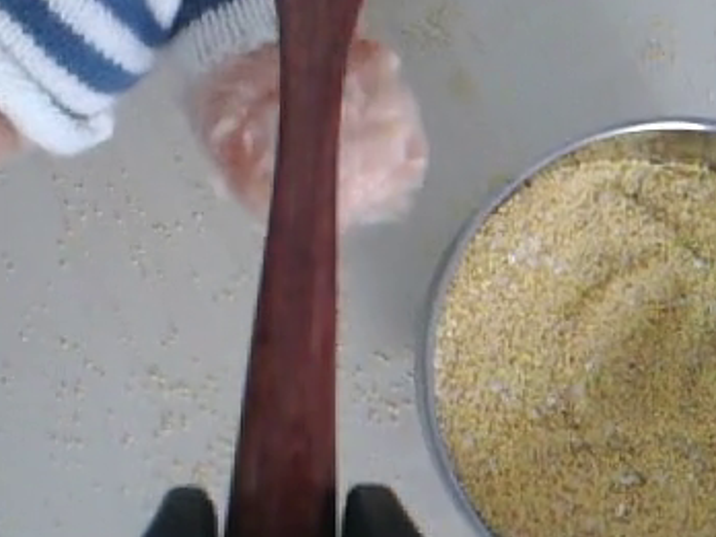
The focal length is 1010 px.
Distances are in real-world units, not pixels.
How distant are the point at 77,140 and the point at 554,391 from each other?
6.14 inches

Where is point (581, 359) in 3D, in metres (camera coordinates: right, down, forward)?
(0.066, 0.027, 0.307)

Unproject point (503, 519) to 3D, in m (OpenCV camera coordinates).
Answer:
(0.040, 0.071, 0.287)

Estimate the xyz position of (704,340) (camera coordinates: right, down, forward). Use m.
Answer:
(0.103, 0.022, 0.314)

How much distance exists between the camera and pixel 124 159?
0.34 m

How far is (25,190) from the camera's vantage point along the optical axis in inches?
13.12

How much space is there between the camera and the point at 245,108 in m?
0.22

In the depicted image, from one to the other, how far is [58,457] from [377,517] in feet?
0.79

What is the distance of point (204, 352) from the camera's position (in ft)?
1.09

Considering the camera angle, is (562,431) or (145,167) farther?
(145,167)

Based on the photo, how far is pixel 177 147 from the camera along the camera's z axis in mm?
340

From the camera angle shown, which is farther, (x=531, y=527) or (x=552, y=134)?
(x=552, y=134)

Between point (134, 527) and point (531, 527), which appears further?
point (134, 527)

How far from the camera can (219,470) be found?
32.9 cm

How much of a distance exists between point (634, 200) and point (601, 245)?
0.64 inches

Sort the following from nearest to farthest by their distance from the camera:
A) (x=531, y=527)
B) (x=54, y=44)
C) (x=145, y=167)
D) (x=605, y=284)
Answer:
(x=54, y=44) → (x=531, y=527) → (x=605, y=284) → (x=145, y=167)

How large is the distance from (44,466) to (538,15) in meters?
0.23

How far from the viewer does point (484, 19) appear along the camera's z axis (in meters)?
0.35

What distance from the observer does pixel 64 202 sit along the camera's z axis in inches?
13.15

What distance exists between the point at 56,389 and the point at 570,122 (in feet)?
0.64

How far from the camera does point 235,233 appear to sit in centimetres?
33.9

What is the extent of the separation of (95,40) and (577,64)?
0.19 m

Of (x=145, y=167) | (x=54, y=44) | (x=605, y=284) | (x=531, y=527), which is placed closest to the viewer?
(x=54, y=44)
